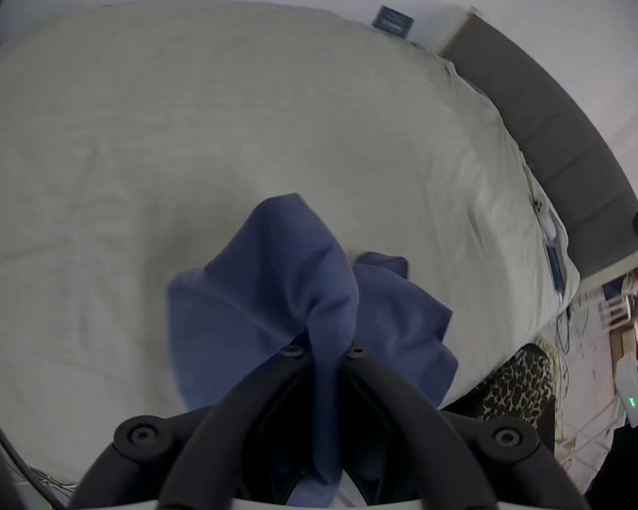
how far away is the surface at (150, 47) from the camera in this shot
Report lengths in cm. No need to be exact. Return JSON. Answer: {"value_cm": 30}
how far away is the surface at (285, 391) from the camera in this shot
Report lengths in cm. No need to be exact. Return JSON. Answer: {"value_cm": 7}
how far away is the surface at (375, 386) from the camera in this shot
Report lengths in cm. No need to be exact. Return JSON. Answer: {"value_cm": 7}
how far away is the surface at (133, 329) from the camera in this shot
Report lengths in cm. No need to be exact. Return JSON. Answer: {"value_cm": 19}
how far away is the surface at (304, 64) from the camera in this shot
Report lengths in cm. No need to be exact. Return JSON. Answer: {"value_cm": 41}
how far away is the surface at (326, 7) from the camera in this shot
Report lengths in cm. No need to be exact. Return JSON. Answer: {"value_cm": 65}
